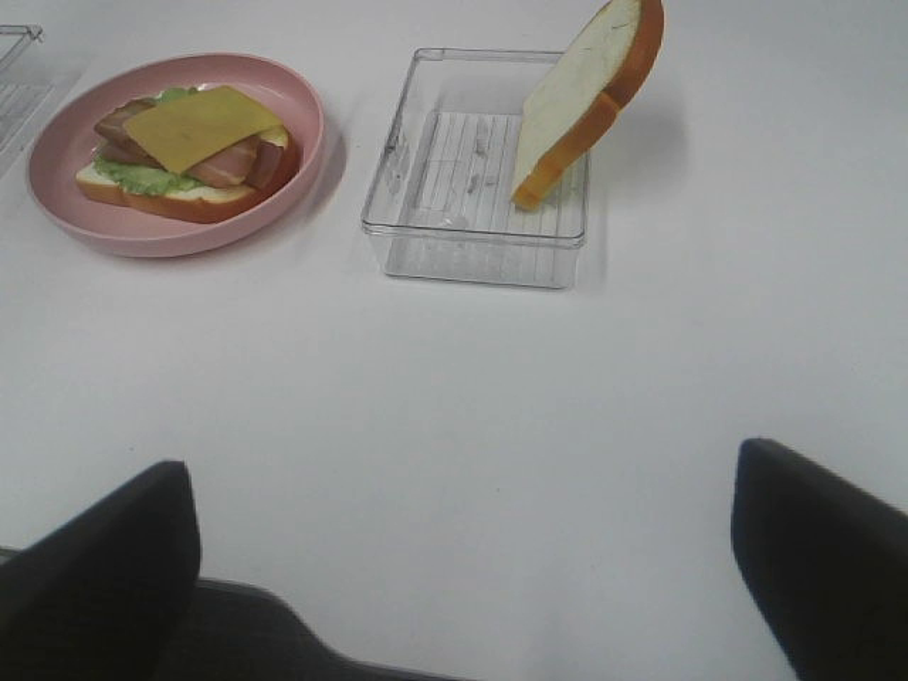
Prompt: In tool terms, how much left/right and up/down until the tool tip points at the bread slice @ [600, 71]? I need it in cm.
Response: 9.2 centimeters right, then 5.6 centimeters up.

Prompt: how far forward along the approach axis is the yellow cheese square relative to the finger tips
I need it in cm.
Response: 41.0 centimeters.

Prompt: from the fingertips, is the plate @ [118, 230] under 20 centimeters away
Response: No.

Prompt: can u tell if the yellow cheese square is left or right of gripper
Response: Left.

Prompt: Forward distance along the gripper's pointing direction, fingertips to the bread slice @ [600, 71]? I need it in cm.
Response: 33.4 centimeters.

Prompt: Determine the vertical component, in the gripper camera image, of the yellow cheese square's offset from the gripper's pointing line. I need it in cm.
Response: 1.6 centimeters up.

